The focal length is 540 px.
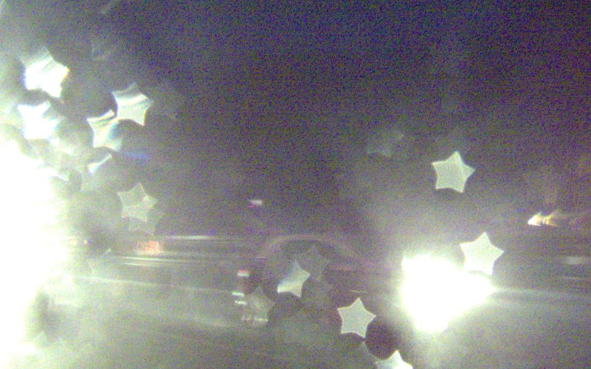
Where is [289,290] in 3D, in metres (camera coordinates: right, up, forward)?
(-0.09, -1.43, 7.44)

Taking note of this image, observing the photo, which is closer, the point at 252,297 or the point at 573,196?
the point at 252,297

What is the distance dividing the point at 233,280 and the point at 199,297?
843mm

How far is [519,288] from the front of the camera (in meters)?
9.24

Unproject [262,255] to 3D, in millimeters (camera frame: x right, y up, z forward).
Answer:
(-494, -1041, 8029)

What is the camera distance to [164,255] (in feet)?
54.0

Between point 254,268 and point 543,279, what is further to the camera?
point 543,279

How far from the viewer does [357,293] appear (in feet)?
25.0

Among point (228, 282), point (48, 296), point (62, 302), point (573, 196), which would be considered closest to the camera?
point (228, 282)

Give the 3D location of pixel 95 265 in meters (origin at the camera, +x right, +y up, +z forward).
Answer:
(-7.07, -2.76, 18.90)

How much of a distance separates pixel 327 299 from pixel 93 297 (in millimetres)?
6921

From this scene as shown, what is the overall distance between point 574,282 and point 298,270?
4629mm

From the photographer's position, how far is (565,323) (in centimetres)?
843

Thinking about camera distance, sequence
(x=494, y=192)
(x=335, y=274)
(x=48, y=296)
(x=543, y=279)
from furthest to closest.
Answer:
(x=494, y=192), (x=48, y=296), (x=543, y=279), (x=335, y=274)

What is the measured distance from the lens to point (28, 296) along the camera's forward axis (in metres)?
13.2

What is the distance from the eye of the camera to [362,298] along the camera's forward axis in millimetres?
7735

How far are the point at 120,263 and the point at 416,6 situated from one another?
18.0 m

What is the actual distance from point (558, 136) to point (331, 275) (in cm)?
2759

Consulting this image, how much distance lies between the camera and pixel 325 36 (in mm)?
1781

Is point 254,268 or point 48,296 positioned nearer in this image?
point 254,268

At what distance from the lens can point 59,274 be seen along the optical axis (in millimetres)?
19538

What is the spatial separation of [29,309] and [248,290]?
5408mm

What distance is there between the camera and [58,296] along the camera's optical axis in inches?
516
